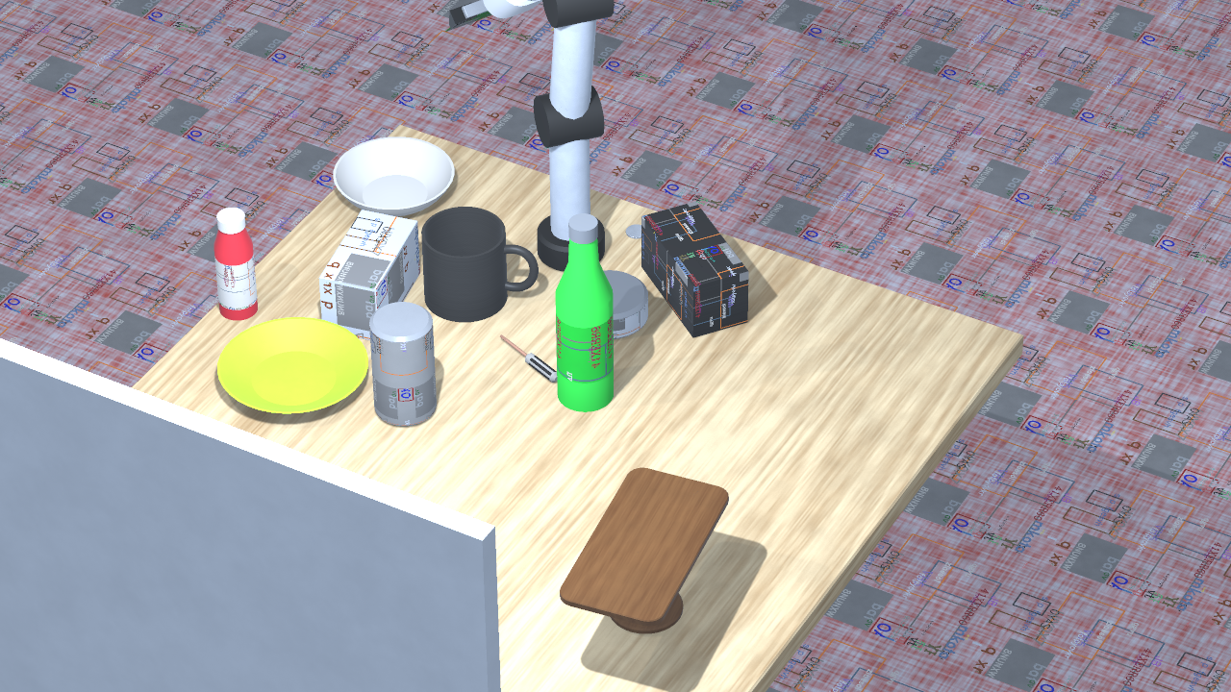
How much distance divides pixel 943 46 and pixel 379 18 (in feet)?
2.762

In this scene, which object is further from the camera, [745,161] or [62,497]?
[745,161]

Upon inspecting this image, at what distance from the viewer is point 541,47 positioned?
229.39 inches

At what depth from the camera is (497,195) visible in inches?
175.88

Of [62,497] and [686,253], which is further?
[686,253]

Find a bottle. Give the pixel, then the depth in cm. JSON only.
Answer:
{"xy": [584, 323], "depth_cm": 409.7}

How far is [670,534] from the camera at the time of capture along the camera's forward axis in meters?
3.889

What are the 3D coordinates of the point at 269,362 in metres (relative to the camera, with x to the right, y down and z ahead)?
(-0.372, 0.018, 4.234)

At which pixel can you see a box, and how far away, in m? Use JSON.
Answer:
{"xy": [369, 270], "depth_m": 4.242}

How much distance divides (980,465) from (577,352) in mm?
1110

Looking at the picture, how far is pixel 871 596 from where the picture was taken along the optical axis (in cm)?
490.7

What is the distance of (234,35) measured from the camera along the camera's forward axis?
5856 mm

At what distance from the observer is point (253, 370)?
4.224 meters

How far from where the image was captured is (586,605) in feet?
12.507

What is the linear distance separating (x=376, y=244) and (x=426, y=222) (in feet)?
0.195

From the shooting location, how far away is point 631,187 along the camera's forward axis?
18.241ft

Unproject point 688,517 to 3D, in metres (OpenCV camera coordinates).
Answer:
(0.072, 0.170, 3.908)

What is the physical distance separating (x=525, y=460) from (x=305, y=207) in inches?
58.68
